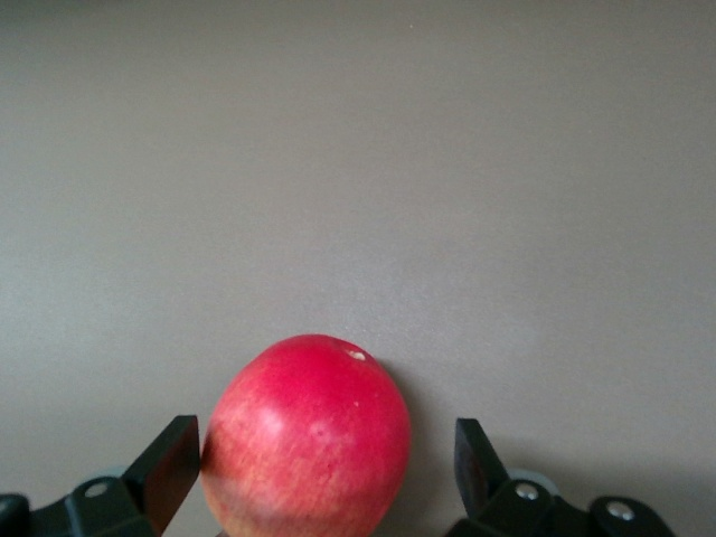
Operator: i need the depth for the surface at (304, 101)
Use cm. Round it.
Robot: 26 cm
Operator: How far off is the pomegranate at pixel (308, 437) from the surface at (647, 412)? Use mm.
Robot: 135 mm
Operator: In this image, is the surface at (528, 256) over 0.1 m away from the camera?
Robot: yes
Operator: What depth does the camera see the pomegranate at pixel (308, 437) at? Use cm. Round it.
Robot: 14 cm
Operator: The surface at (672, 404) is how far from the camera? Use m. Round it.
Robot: 0.17 m
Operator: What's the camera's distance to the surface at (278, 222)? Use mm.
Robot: 246 mm
